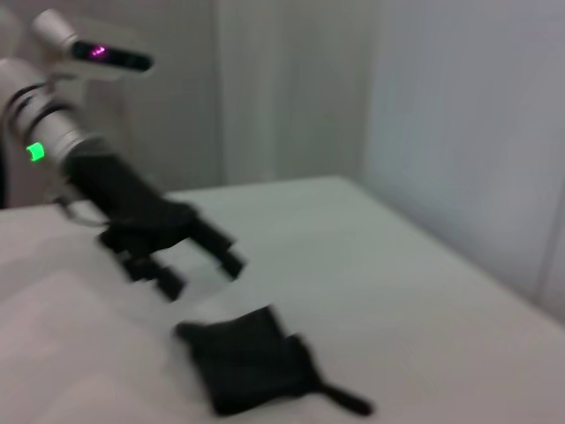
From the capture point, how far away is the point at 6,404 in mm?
409

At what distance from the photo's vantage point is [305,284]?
0.578 m

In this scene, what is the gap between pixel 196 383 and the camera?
0.438m

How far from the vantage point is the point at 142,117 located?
1.787m

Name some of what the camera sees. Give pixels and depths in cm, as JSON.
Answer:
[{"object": "rag", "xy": [252, 366], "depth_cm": 43.6}]

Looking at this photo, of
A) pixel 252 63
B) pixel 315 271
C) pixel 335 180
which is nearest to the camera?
pixel 315 271

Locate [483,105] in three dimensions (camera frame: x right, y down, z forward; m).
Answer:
(0.237, -0.132, 0.656)

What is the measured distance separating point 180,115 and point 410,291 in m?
1.431

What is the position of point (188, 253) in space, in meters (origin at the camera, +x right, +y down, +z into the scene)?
(-0.117, 0.047, 0.625)

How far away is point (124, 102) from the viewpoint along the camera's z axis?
1741 mm

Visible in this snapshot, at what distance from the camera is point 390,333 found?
1.677 ft

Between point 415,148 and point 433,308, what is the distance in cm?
30.3

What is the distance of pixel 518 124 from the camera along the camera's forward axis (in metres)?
0.610

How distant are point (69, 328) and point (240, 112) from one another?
4.037 feet

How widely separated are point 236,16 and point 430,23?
967 millimetres

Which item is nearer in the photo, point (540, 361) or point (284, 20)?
point (540, 361)

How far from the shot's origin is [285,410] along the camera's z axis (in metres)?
0.417

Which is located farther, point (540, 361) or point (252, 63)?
point (252, 63)
